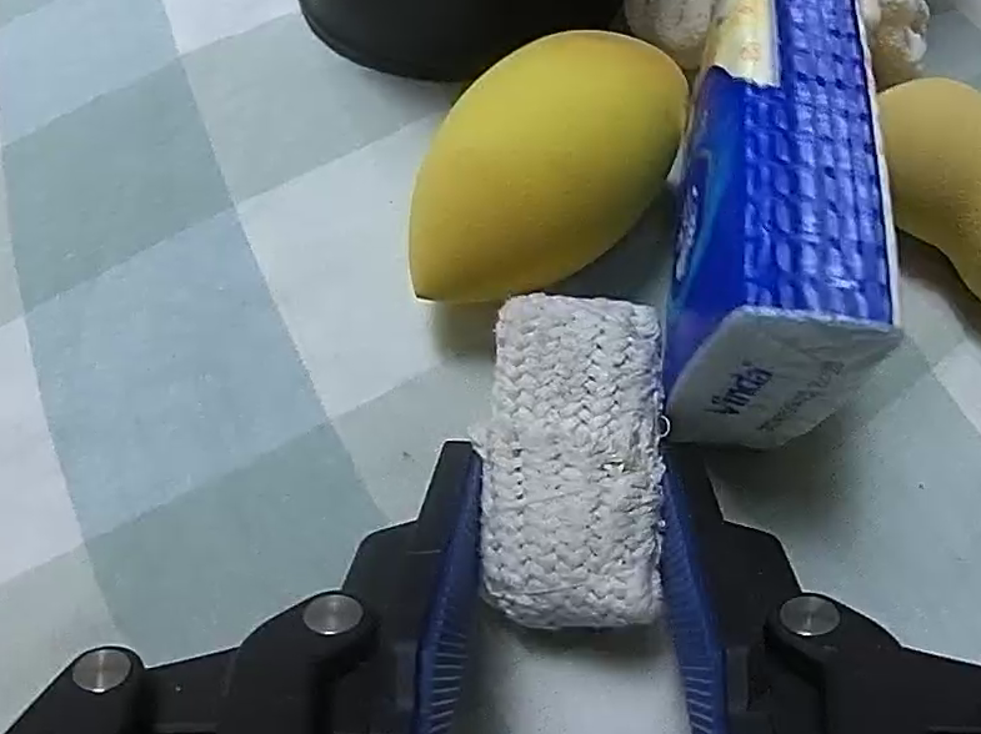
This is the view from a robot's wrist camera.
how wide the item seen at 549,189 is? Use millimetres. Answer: 36
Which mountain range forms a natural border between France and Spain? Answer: The Pyrenees form a natural border between France and Spain.
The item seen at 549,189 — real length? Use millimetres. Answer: 58
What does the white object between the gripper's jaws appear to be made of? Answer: It appears to be made of woven or braided fibre.
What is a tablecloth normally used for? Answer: Covering and protecting a table.
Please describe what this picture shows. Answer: A black and blue gripper is positioned around a white woven object on a checked cloth, with a blue Vinda packet, yellow rounded objects and part of a dark object nearby.
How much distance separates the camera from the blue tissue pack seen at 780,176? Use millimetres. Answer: 98
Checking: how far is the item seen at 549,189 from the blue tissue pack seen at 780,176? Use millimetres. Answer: 37
